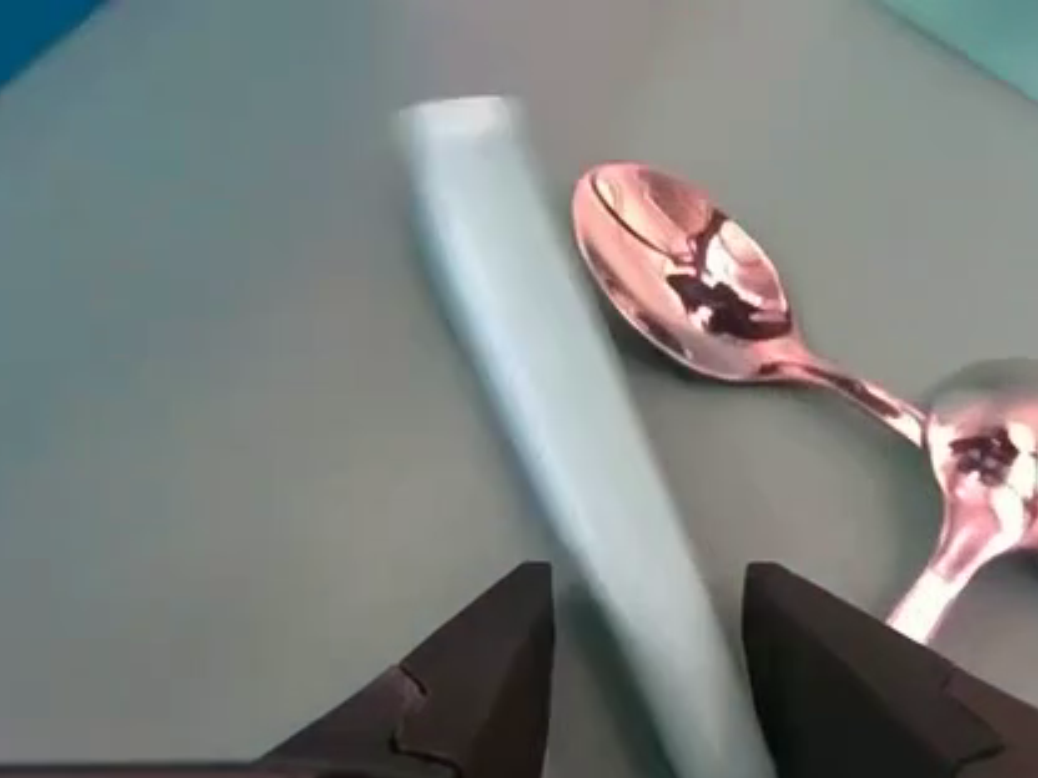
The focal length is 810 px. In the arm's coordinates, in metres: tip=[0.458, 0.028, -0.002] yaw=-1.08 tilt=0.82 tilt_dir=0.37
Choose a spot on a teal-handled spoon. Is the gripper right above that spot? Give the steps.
Teal-handled spoon: at (547, 427)
Going straight down, the gripper lands at: (650, 596)
Gap right in the image ≈ -0.015 m
Gap up in the image ≈ 0.021 m
Image right, in the arm's axes = (cos(yaw), sin(yaw)) = (cos(-1.08), sin(-1.08)) = (0.471, -0.882)
Image up, in the arm's axes = (-sin(yaw), cos(yaw)) = (0.882, 0.471)
Move = gap right · image right + gap up · image up = -0.015 · (0.471, -0.882) + 0.021 · (0.882, 0.471) = (0.011, 0.023) m
Target = tip + move = (0.458, 0.028) + (0.011, 0.023) = (0.469, 0.051) m
Distance to move = √(0.011² + 0.023²) = 0.025 m
Lined up (within 0.02 m)? 0.025 ≥ 0.02, so no
